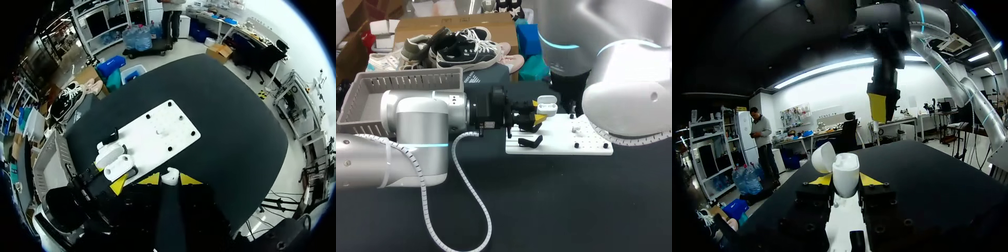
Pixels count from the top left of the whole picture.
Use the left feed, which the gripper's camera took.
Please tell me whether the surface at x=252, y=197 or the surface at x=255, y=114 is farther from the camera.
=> The surface at x=255, y=114
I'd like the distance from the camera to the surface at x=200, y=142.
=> Roughly 12.6 in
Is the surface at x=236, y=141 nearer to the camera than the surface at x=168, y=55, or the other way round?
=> The surface at x=236, y=141
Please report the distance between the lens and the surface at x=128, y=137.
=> Roughly 12.5 in
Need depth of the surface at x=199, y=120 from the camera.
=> Roughly 13.5 in
